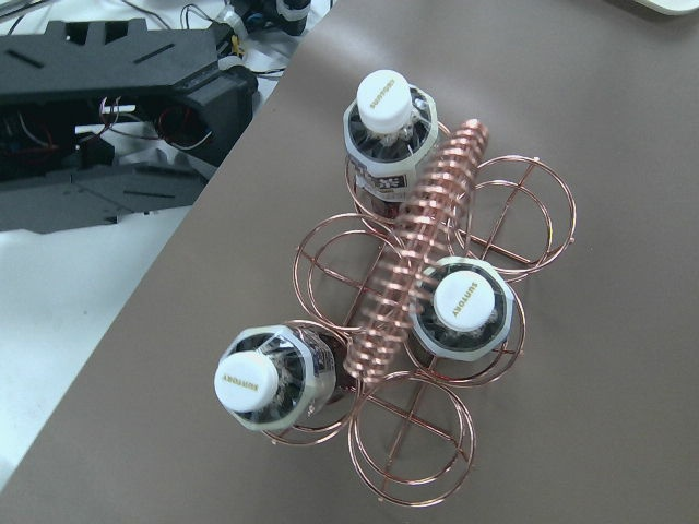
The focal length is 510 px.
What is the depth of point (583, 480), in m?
0.44
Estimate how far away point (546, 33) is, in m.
0.50
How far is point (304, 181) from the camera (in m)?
0.50
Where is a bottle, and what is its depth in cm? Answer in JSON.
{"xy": [462, 324], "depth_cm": 25.9}
